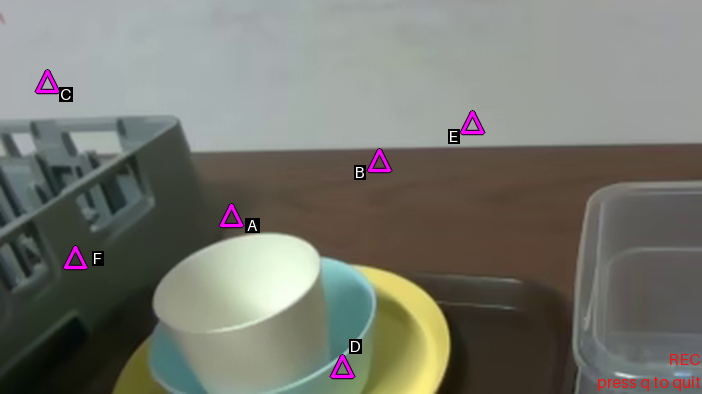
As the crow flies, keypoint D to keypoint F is 209 mm.
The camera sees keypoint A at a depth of 583 mm.
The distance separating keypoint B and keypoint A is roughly 147 mm.
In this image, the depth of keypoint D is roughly 306 mm.
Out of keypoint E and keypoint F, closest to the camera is keypoint F.
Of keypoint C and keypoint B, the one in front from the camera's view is keypoint B.
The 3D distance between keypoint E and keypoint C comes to 480 mm.
